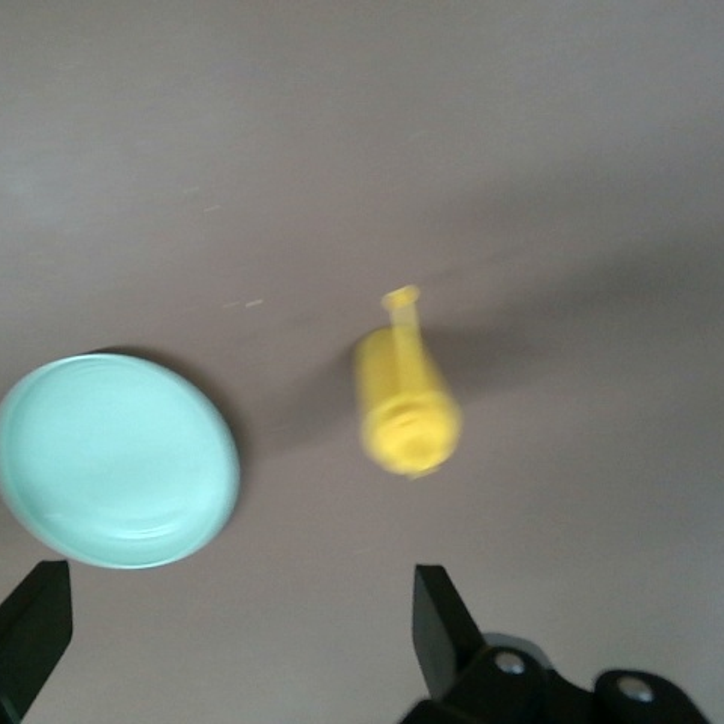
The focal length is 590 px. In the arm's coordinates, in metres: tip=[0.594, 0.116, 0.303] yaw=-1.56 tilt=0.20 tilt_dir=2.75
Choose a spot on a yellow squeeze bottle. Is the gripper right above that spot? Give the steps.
Yellow squeeze bottle: pixel (409, 408)
Where the gripper would land: (299, 324)
Gap right in the picture ≈ 0.067 m
Gap up in the picture ≈ -0.013 m
Picture right, in the arm's axes = (cos(yaw), sin(yaw)) = (cos(-1.56), sin(-1.56)) = (0.011, -1.000)
Picture up, in the arm's axes = (-sin(yaw), cos(yaw)) = (1.000, 0.011)
Move = gap right × picture right + gap up × picture up = 0.067 × (0.011, -1.000) + (-0.013) × (1.000, 0.011) = (-0.012, -0.067) m
Target = tip + move = (0.594, 0.116) + (-0.012, -0.067) = (0.582, 0.049) m
Length of the move = √((-0.012)² + (-0.067)²) = 0.068 m
Lined up (within 0.02 m)? 0.068 ≥ 0.02, so no
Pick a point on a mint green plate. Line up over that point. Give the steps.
Mint green plate: pixel (118, 468)
Where the gripper would land: (299, 324)
Gap right in the picture ≈ -0.156 m
Gap up in the picture ≈ -0.126 m
Picture right, in the arm's axes = (cos(yaw), sin(yaw)) = (cos(-1.56), sin(-1.56)) = (0.011, -1.000)
Picture up, in the arm's axes = (-sin(yaw), cos(yaw)) = (1.000, 0.011)
Move = gap right × picture right + gap up × picture up = -0.156 × (0.011, -1.000) + (-0.126) × (1.000, 0.011) = (-0.128, 0.155) m
Target = tip + move = (0.594, 0.116) + (-0.128, 0.155) = (0.466, 0.271) m
Length of the move = √((-0.128)² + 0.155²) = 0.201 m
Lined up before the move (within 0.02 m)? 0.201 ≥ 0.02, so no
